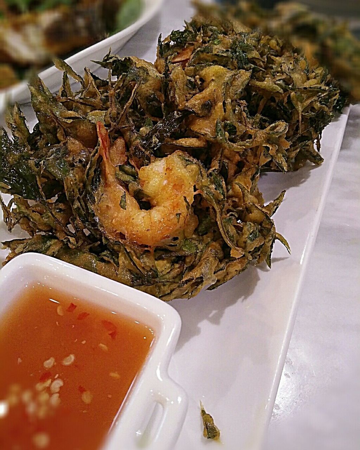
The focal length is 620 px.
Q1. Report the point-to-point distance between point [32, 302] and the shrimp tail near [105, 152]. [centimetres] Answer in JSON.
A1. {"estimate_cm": 7.3}

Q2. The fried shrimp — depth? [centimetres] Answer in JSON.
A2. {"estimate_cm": 26.9}

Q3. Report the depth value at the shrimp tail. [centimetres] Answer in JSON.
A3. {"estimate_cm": 27.4}

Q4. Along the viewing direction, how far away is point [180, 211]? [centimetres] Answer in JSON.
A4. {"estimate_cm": 26.4}

